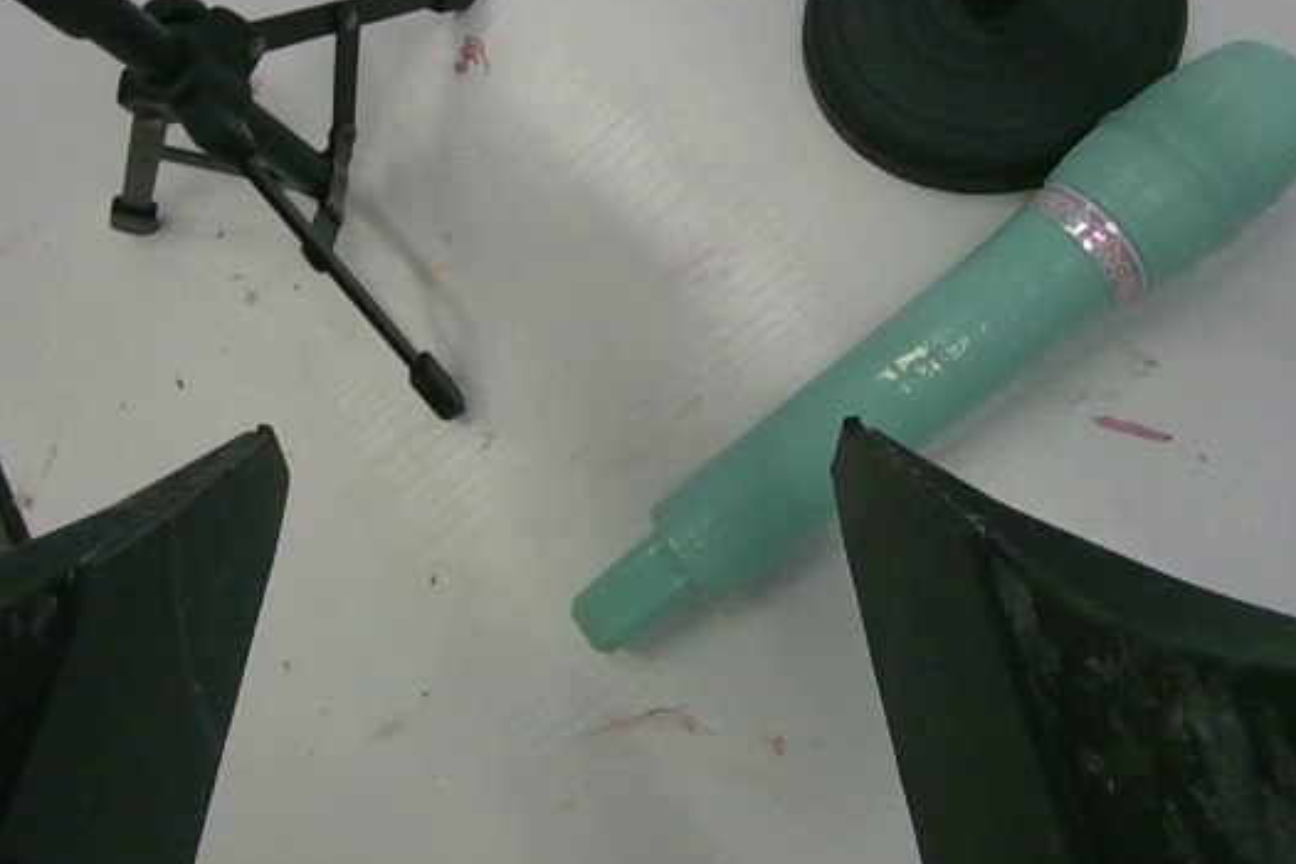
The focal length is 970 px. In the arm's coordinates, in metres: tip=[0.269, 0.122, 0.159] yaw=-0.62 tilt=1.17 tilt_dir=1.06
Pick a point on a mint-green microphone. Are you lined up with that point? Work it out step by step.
Mint-green microphone: pixel (1191, 161)
Going straight down, the gripper lands at: (684, 520)
Error right in the picture ≈ 0.130 m
Error up in the picture ≈ 0.081 m
Picture right, in the arm's axes = (cos(yaw), sin(yaw)) = (cos(-0.62), sin(-0.62)) = (0.814, -0.581)
Picture up, in the arm's axes = (-sin(yaw), cos(yaw)) = (0.581, 0.814)
Move = error right × picture right + error up × picture up = 0.130 × (0.814, -0.581) + 0.081 × (0.581, 0.814) = (0.153, -0.010) m
New position = tip + move = (0.269, 0.122) + (0.153, -0.010) = (0.422, 0.112) m
Distance to move = √(0.153² + (-0.010)²) = 0.153 m
Lined up (within 0.02 m)? 0.153 ≥ 0.02, so no
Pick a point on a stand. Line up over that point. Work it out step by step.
Stand: pixel (998, 1)
Going straight down, the gripper lands at: (684, 520)
Error right in the picture ≈ 0.096 m
Error up in the picture ≈ 0.143 m
Picture right, in the arm's axes = (cos(yaw), sin(yaw)) = (cos(-0.62), sin(-0.62)) = (0.814, -0.581)
Picture up, in the arm's axes = (-sin(yaw), cos(yaw)) = (0.581, 0.814)
Move = error right × picture right + error up × picture up = 0.096 × (0.814, -0.581) + 0.143 × (0.581, 0.814) = (0.161, 0.061) m
New position = tip + move = (0.269, 0.122) + (0.161, 0.061) = (0.430, 0.183) m
Distance to move = √(0.161² + 0.061²) = 0.172 m
Lined up already (within 0.02 m)? 0.172 ≥ 0.02, so no
